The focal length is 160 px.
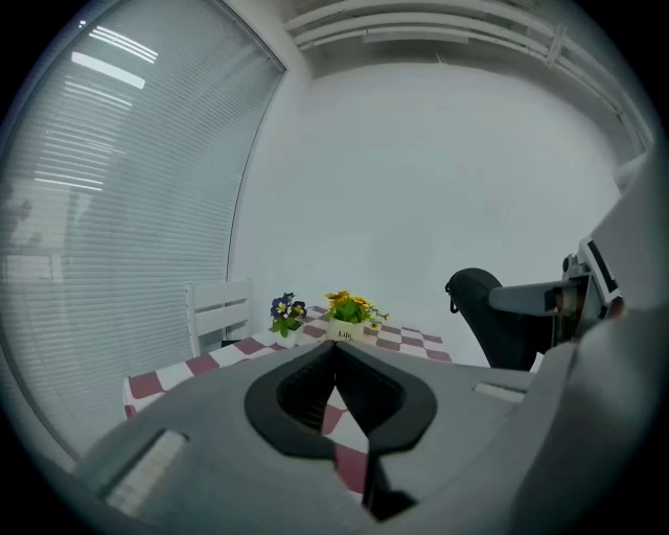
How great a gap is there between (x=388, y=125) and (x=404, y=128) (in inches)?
3.51

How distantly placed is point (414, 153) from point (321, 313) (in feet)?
3.036

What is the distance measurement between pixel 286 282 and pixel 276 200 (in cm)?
51.8

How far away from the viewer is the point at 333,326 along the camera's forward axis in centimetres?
48.5

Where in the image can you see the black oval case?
(487,315)

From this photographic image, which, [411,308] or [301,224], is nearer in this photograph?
[411,308]

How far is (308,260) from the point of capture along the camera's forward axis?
0.837m

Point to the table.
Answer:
[225, 361]

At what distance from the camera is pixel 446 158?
59.1 cm

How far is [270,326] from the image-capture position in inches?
36.26

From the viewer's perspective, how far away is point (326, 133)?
81.4cm

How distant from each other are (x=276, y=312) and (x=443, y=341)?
28.54 inches

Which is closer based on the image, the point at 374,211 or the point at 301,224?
the point at 374,211

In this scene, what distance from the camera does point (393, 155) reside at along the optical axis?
68.5 centimetres

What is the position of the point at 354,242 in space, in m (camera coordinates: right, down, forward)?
(0.098, -0.109, 0.755)

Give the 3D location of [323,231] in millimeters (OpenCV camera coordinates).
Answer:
(-58, -178, 809)

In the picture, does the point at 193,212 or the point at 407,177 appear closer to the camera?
the point at 193,212

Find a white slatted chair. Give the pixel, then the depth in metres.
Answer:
(217, 312), 0.652 metres

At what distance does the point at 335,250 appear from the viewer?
78.8cm

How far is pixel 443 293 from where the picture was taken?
0.616 metres
